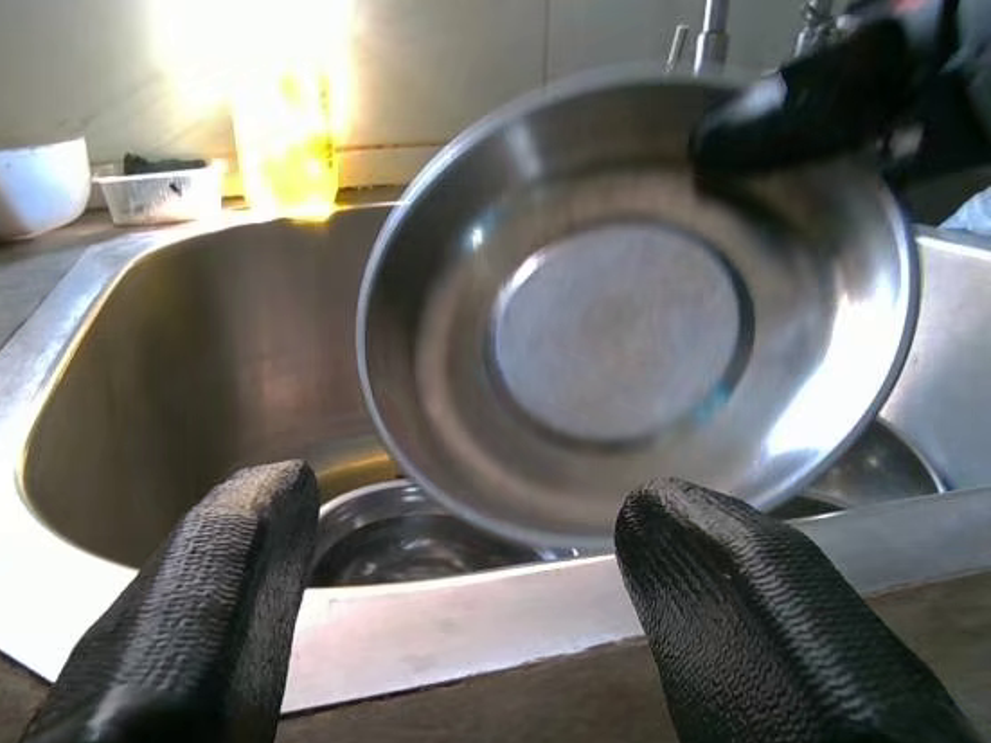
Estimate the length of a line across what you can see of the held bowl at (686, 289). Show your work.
Physical span: about 17.9 cm
Endpoints: (360, 370), (911, 234)
Apparent span = sqrt((911 - 360)^2 + (370 - 234)^2) = 568 px
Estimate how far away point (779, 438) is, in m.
0.24
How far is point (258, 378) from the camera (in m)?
0.53
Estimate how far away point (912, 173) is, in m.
0.22
